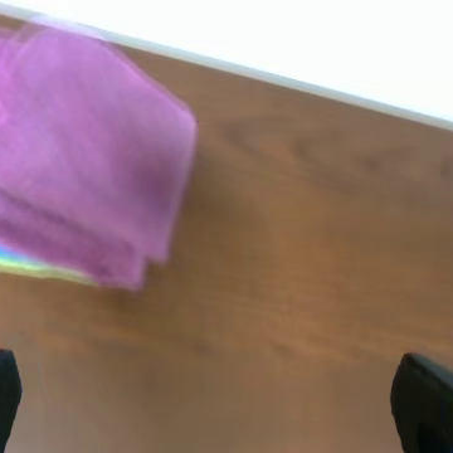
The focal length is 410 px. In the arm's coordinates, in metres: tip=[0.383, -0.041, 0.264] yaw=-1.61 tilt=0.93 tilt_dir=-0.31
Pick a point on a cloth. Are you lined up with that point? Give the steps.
Cloth: at (63, 134)
Going straight down, the gripper lands at: (86, 400)
Gap right in the image ≈ -0.045 m
Gap up in the image ≈ 0.153 m
Image right, in the arm's axes = (cos(yaw), sin(yaw)) = (cos(-1.61), sin(-1.61)) = (-0.039, -0.999)
Image up, in the arm's axes = (-sin(yaw), cos(yaw)) = (0.999, -0.039)
Move = gap right × image right + gap up × image up = -0.045 × (-0.039, -0.999) + 0.153 × (0.999, -0.039) = (0.155, 0.039) m
Goal = tip + move = (0.383, -0.041) + (0.155, 0.039) = (0.538, -0.002) m
Length of the move = √(0.155² + 0.039²) = 0.160 m
Lined up (within 0.02 m)? 0.160 ≥ 0.02, so no
